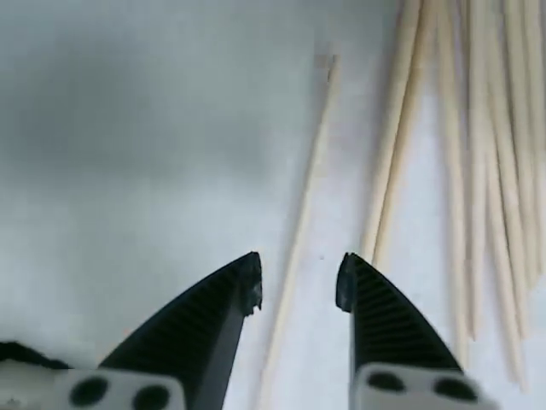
Euclidean distance the spot at x=104, y=195 to the spot at x=138, y=24 (mm): 67
est. distance the spot at x=291, y=314 to the spot at x=407, y=269 (mm): 57
further back: the spot at x=168, y=102 or the spot at x=407, y=269: spot at x=407, y=269
